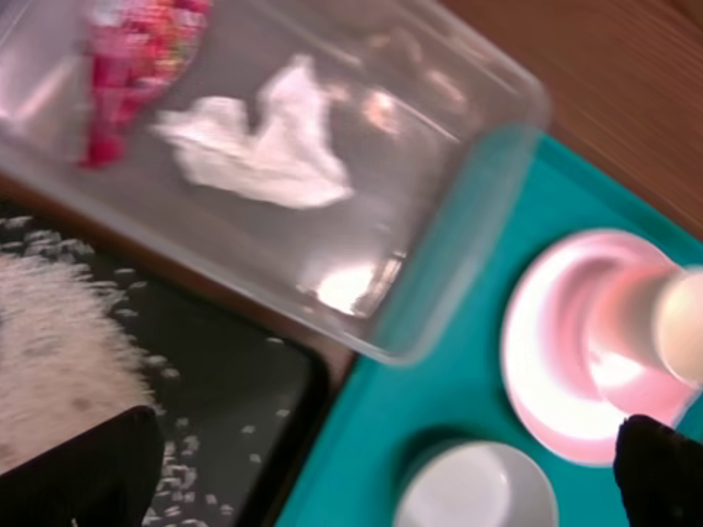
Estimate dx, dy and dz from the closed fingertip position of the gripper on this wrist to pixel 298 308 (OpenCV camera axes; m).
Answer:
(-0.043, -0.003, 0.239)

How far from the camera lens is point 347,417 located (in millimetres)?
344

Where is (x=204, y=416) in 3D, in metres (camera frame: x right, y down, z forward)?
(-0.098, 0.103, 0.328)

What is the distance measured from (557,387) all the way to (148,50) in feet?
1.234

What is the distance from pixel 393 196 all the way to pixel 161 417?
219mm

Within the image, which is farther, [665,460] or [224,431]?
[224,431]

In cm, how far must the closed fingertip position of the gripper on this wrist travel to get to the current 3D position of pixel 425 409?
27.6

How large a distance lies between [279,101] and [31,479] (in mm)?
290

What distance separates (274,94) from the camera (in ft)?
1.062

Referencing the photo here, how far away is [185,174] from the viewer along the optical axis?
32.8 cm

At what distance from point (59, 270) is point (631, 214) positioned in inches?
17.04

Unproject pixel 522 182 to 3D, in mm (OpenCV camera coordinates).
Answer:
(138, -65, 373)

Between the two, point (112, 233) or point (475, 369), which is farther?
point (475, 369)

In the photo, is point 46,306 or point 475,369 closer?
point 46,306

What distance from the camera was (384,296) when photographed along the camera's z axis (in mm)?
348

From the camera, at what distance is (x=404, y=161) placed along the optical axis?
35.4 centimetres

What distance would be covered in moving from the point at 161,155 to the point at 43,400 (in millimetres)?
170

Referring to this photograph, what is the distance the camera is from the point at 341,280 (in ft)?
1.132

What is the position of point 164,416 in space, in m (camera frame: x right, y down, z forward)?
(-0.122, 0.101, 0.323)

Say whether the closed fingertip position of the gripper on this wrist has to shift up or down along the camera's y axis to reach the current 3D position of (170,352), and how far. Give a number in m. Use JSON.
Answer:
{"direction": "down", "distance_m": 0.025}

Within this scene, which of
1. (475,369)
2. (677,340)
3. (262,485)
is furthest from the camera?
(475,369)

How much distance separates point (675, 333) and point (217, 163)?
31.3 cm

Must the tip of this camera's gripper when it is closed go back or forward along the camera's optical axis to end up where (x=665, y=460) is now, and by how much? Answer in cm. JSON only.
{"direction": "back", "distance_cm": 2.0}

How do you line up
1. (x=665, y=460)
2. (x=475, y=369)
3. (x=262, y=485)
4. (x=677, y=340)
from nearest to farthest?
(x=665, y=460), (x=677, y=340), (x=262, y=485), (x=475, y=369)

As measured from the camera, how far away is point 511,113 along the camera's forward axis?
0.291 meters

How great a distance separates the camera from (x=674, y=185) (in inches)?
15.97

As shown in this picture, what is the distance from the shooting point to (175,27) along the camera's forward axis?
0.304 metres
